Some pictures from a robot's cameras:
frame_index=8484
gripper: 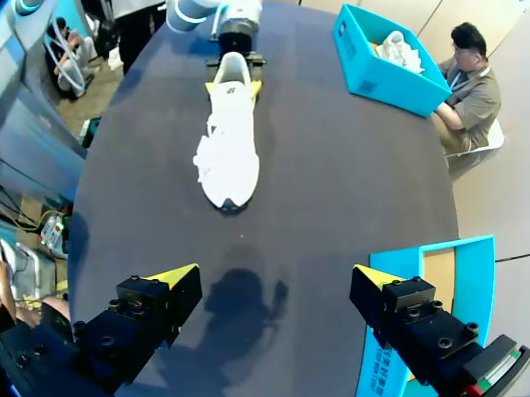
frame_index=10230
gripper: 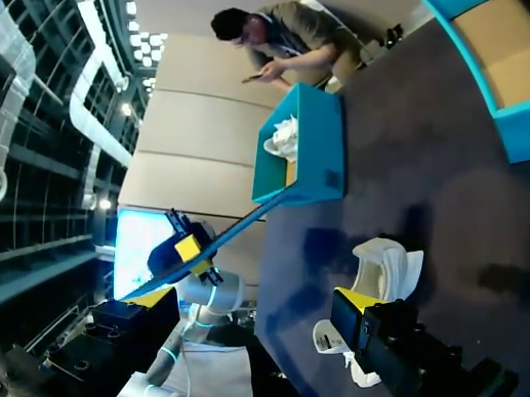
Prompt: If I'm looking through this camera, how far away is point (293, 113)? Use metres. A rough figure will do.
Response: 0.66 m.

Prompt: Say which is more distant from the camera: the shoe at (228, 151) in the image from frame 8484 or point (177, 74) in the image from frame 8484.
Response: Point (177, 74) in the image from frame 8484.

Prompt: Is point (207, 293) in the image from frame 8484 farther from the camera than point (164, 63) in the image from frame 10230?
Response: No.

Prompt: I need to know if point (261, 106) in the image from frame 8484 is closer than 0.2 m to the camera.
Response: No.

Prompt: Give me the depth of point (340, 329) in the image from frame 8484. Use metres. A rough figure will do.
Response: 0.32 m.

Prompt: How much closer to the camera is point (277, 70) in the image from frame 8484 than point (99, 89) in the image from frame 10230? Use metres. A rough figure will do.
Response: 3.41 m.

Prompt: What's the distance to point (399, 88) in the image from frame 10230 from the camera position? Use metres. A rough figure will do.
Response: 0.36 m.

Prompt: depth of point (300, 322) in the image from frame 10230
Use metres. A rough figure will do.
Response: 0.61 m.

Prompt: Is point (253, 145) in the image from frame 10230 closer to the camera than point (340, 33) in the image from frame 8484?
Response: No.

